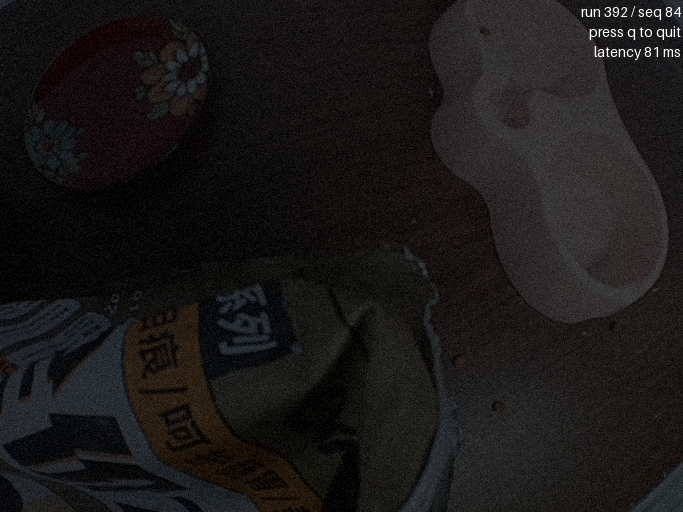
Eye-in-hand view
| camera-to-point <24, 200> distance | 25 cm |
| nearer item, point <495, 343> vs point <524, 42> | point <495, 343> |
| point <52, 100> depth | 26 cm |
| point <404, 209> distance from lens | 28 cm |
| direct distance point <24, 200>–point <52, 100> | 8 cm |
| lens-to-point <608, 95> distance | 27 cm |
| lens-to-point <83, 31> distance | 28 cm |
